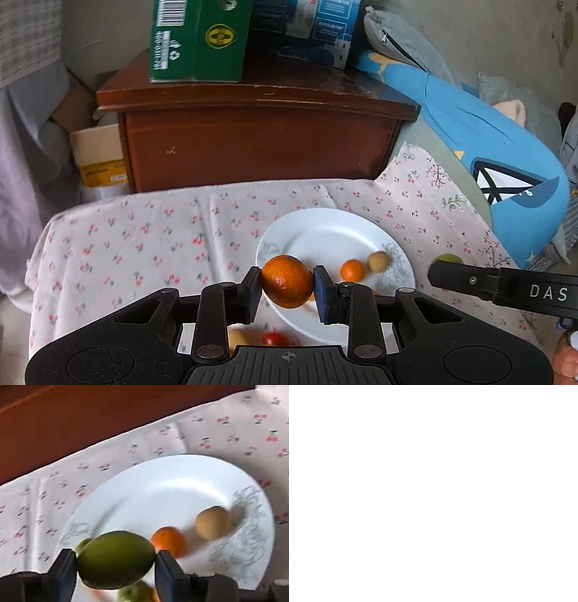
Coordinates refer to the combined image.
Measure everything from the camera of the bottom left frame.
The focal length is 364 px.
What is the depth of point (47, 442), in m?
0.464
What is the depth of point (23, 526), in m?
0.423
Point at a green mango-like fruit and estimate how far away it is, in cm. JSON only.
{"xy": [116, 560], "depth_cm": 13.5}
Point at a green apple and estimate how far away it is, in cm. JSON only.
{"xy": [137, 600], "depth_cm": 26.0}
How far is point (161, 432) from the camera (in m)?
0.437
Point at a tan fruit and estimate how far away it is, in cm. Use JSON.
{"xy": [212, 522], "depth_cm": 28.8}
